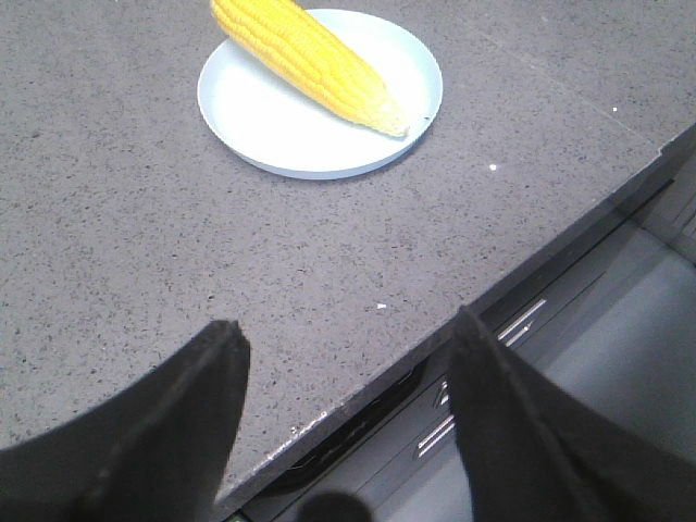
> camera to the point at (x=204, y=439) longer than camera to the point at (x=347, y=349)? (Y/N)
N.
> Identify whichever of the point at (x=425, y=330) and the point at (x=487, y=463) lies farther from the camera.
The point at (x=425, y=330).
> the depth at the point at (x=378, y=351)? Report lengths in cm.
30.0 cm.
> What's the depth of the point at (x=359, y=368) in this frame? Report lengths in cm.
29.4 cm.
> i need the depth for the point at (x=546, y=432)
Report lengths in cm.
7.7 cm.
